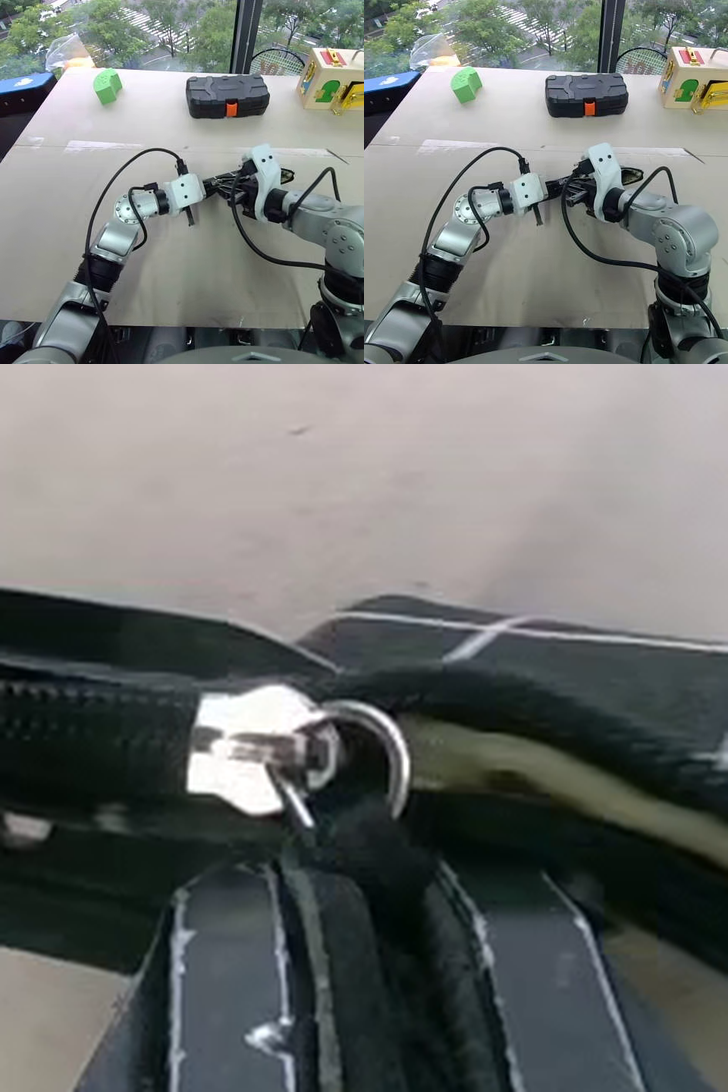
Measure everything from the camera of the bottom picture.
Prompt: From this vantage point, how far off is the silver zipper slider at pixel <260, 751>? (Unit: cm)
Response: 9.8 centimeters

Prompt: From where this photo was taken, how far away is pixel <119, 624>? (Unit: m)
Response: 0.116 meters

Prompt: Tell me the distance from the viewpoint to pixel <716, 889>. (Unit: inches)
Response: 3.5 inches

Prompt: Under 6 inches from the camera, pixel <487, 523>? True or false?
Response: False

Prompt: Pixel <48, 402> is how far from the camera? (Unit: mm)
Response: 258 millimeters

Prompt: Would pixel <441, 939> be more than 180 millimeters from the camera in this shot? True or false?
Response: False

